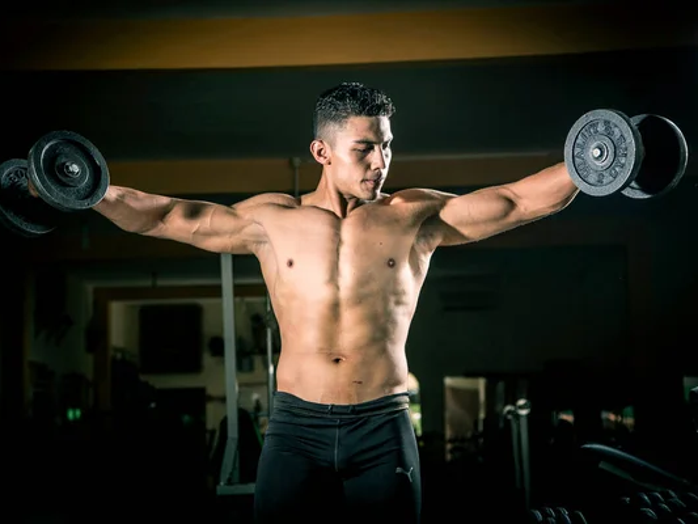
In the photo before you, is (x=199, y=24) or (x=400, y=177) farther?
(x=400, y=177)

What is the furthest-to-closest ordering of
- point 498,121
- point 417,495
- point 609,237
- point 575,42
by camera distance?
1. point 609,237
2. point 498,121
3. point 575,42
4. point 417,495

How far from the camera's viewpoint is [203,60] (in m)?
4.93

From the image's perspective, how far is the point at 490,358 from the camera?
48.0 feet

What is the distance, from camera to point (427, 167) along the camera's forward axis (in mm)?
7881

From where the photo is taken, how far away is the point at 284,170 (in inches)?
306

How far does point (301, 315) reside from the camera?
92.9 inches

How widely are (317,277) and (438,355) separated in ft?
41.4

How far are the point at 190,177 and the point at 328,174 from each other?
551 centimetres

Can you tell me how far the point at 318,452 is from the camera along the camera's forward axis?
223 centimetres

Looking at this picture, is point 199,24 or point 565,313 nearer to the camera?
point 199,24

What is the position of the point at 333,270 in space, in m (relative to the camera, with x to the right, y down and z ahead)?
(-0.04, 0.02, 2.37)

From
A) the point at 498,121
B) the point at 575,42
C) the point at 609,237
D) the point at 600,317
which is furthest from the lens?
the point at 600,317

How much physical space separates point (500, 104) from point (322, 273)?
4.48 meters

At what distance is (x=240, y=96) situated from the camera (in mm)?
6256

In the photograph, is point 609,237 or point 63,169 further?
point 609,237

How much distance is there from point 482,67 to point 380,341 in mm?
3922

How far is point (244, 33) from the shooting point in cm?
492

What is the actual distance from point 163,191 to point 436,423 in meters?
7.92

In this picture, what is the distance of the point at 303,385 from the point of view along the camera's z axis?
231 cm

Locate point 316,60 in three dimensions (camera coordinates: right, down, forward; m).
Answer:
(-0.17, -1.05, 4.90)

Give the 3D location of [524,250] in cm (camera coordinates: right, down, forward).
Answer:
(236, -15, 1263)

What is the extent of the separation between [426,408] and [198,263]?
4271 mm
